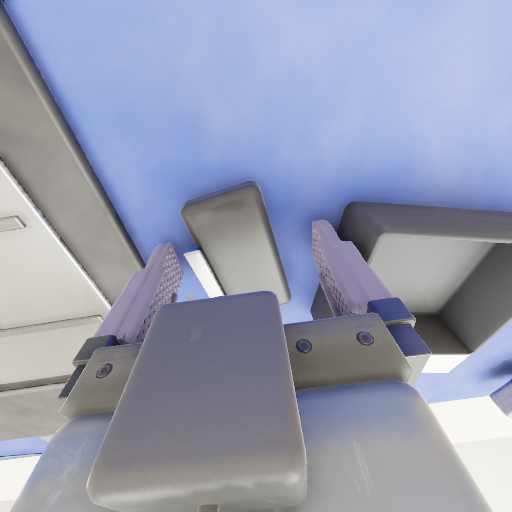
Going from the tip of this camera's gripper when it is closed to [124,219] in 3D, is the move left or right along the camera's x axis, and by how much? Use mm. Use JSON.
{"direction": "left", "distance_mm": 77}

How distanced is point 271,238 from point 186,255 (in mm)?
54

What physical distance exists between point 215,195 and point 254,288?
7.2cm

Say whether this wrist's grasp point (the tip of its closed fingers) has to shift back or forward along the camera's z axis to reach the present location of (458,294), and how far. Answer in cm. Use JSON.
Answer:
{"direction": "forward", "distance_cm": 4.0}

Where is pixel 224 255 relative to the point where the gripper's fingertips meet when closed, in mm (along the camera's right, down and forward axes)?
(-12, 5, -12)

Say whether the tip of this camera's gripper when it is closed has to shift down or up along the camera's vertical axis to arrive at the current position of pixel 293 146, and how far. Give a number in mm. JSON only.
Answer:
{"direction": "up", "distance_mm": 57}

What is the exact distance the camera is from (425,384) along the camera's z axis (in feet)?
1.034

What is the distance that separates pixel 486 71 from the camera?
113mm

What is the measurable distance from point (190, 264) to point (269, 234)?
0.174ft

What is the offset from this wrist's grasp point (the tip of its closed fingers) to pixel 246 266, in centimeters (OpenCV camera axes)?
(0.2, 1.2, -0.6)

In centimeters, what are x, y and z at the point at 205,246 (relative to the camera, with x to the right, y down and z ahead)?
(-3.2, -0.6, 14.1)

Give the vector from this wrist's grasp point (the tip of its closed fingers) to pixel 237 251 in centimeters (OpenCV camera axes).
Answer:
(-0.4, 0.2, -1.3)

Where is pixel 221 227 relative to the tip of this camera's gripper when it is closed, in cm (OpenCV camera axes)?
(-1.2, -1.2, -2.4)

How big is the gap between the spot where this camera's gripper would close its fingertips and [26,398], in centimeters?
31.3

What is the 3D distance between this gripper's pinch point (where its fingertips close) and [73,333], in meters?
0.164

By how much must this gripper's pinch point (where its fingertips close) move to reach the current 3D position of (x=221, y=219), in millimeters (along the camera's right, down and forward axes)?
(-12, -16, -27)

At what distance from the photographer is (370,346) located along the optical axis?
6.3cm

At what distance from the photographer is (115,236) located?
144mm

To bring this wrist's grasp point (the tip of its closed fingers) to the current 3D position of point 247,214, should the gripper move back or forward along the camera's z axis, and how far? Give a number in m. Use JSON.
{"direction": "back", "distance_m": 0.028}

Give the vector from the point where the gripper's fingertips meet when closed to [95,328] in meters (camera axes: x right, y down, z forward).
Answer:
(-0.125, 0.066, 0.029)
